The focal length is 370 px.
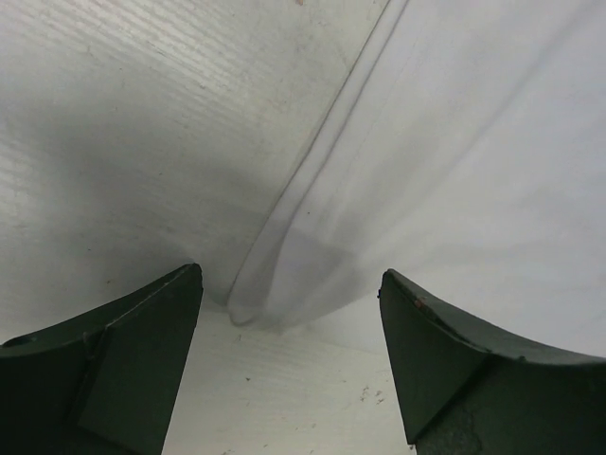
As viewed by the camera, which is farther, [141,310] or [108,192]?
[108,192]

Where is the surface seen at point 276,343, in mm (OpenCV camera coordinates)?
(-12, 54, 182)

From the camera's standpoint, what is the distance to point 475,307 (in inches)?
9.33

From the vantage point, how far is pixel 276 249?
0.163 meters

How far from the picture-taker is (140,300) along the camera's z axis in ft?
0.339

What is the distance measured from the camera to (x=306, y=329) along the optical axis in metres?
0.186

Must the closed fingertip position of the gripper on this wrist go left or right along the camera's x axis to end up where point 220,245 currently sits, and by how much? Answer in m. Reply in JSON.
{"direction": "left", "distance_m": 0.028}

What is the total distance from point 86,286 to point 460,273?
0.630 feet

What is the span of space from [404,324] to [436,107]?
0.108 meters

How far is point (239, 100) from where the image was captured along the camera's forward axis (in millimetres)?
135

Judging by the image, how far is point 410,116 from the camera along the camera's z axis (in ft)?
0.546

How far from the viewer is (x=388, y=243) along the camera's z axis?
0.188 meters

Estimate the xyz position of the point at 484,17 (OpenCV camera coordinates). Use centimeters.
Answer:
(8.2, -9.5, 16.4)

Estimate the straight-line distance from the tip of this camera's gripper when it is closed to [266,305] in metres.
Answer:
0.029

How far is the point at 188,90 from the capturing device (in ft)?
0.416

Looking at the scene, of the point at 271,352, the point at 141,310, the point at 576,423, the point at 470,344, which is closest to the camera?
the point at 576,423

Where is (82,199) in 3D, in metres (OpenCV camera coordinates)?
(-0.074, -0.011, 0.125)

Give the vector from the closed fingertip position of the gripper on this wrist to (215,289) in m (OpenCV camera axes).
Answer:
(-0.031, 0.007, 0.009)

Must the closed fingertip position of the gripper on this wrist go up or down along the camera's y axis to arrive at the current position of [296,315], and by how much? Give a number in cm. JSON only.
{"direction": "down", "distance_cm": 2.3}

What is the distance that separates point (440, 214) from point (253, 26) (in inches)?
5.07

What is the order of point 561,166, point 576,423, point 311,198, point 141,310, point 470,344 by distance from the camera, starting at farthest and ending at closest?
point 561,166 → point 311,198 → point 141,310 → point 470,344 → point 576,423

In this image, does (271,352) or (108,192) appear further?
(271,352)

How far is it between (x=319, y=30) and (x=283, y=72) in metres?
0.020

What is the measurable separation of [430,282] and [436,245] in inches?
0.93

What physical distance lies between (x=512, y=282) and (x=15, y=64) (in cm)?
27.3

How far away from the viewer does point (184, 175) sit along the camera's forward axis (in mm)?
136

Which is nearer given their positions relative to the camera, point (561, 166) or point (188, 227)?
point (188, 227)
